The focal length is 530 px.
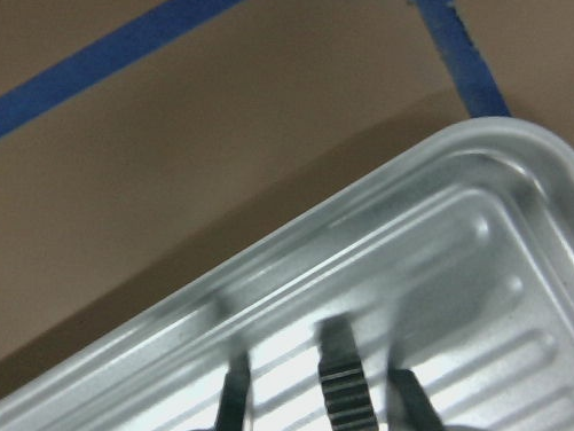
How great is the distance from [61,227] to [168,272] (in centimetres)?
3.3

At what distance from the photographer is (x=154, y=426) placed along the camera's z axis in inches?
6.21

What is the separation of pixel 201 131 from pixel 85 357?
0.235 ft

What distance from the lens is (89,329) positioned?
15.6cm

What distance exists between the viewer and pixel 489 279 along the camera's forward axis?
0.487 feet

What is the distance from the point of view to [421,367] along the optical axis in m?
0.15

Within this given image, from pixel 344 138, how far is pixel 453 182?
0.03 meters

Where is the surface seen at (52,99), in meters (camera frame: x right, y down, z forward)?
(-0.065, -0.032, 0.147)

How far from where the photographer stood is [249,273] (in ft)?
0.49

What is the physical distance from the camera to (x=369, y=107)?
0.14 meters

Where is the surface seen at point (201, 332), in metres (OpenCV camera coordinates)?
(-0.025, 0.034, 0.153)

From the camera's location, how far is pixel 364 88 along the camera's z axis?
0.14m

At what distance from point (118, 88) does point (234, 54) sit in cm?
3.3

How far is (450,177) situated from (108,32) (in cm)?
10.1

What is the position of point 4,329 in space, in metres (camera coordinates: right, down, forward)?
(-0.084, 0.034, 0.156)

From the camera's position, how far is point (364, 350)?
0.501 ft

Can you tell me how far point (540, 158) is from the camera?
0.448 feet

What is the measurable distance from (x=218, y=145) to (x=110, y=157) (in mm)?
31
